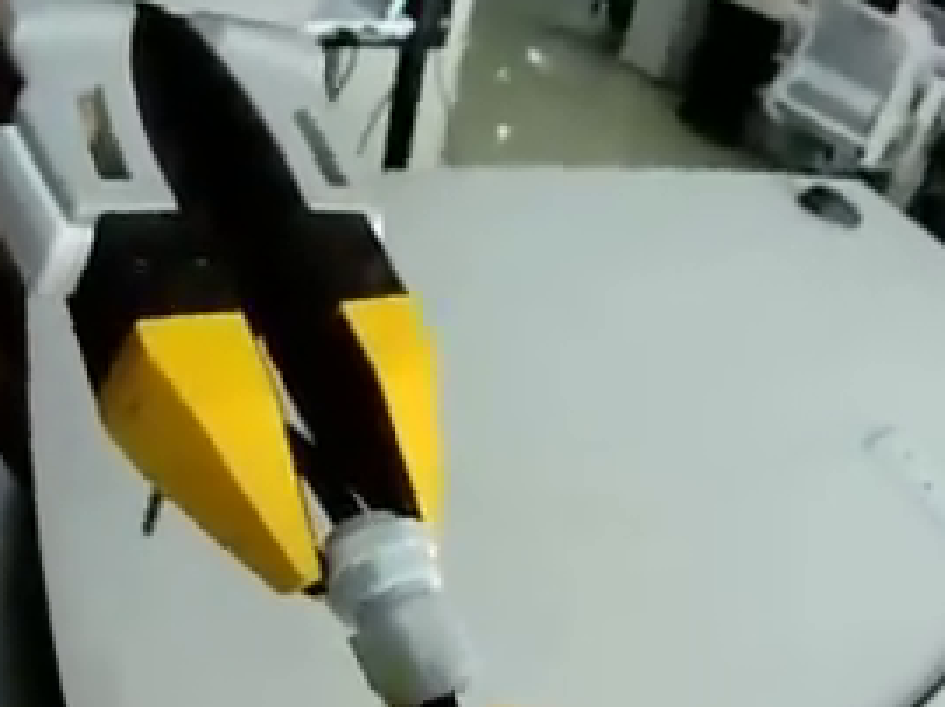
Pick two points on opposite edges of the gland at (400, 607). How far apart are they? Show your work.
Real size ≈ 1.7 cm
Edge pixels: (344, 624), (445, 594)
Size in pixels = √((445 - 344)² + (624 - 594)²) = 105 px
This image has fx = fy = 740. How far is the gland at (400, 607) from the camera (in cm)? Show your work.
Distance = focal length × real size / size in pixels = 740 × 1.7 / 105 = 12.0 cm
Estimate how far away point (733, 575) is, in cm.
40.3
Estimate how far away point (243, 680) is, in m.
0.304
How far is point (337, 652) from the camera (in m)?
0.325
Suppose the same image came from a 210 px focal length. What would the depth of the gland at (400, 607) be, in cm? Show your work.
Distance = focal length × real size / size in pixels = 210 × 1.7 / 105 = 3.4 cm
